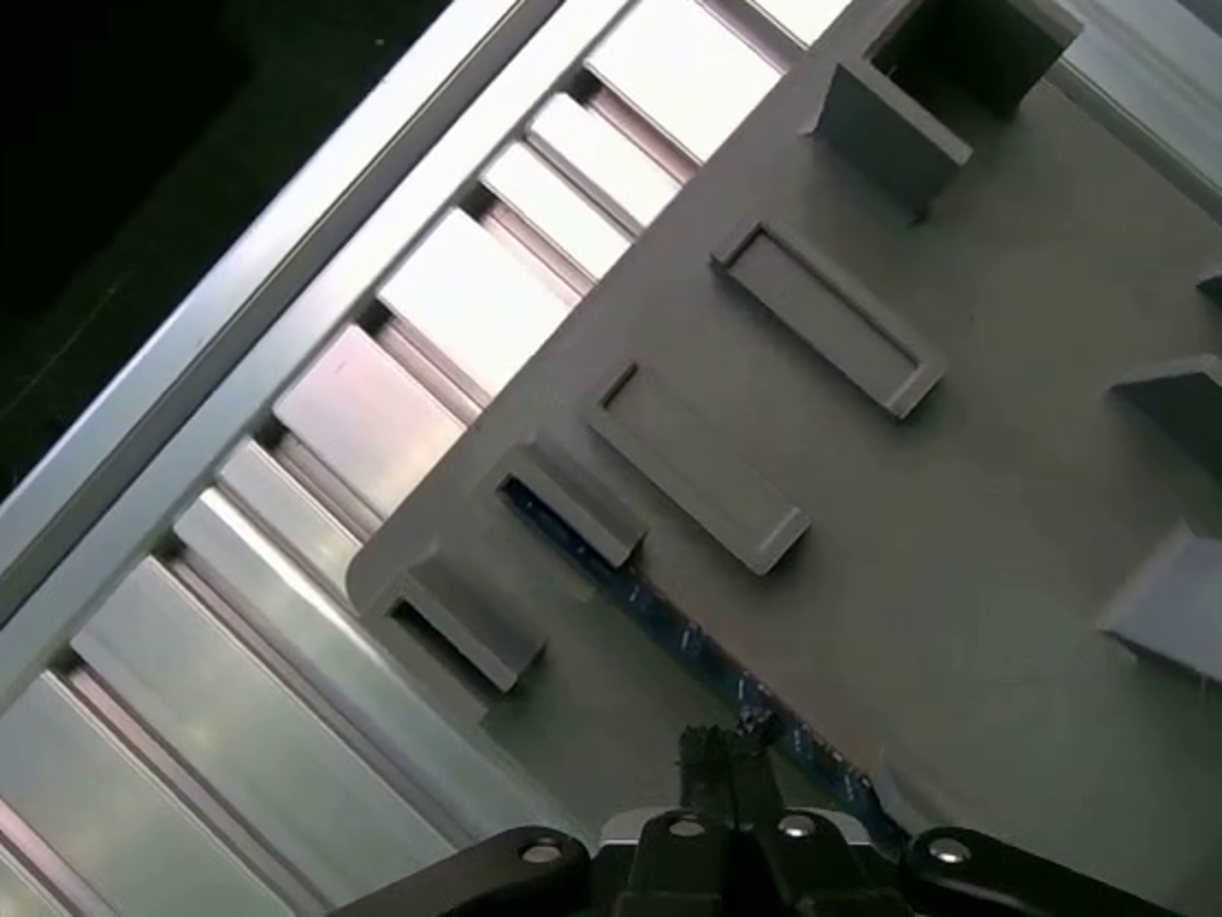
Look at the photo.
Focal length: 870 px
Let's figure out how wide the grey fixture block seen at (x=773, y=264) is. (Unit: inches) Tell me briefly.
Around 0.7 inches, I'd say.
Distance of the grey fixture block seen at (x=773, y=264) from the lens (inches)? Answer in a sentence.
I'd estimate 7.9 inches.
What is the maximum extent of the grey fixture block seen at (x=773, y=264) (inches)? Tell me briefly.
Roughly 2.2 inches at its longest.
